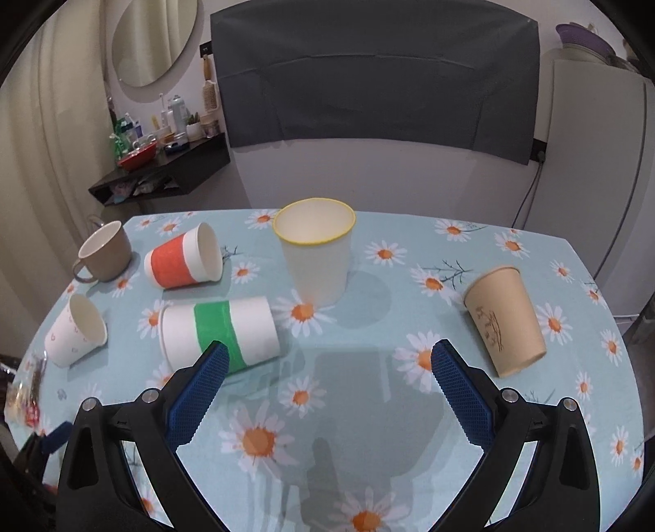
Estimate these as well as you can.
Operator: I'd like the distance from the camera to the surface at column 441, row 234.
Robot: 343 mm.
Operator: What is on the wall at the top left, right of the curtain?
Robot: It is a mirror.
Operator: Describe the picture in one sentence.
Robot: Several cups, some upright and some on their sides, sit on a table with a light blue daisy-print cloth, with black gripper fingers in the foreground and a wall, shelf and mirror behind.
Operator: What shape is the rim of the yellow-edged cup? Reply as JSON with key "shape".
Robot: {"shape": "round"}
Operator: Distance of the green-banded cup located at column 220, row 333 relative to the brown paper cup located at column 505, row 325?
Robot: 225 mm.
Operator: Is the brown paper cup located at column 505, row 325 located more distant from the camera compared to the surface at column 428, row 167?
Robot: Nope.
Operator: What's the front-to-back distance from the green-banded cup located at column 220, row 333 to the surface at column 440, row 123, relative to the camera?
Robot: 483 mm.
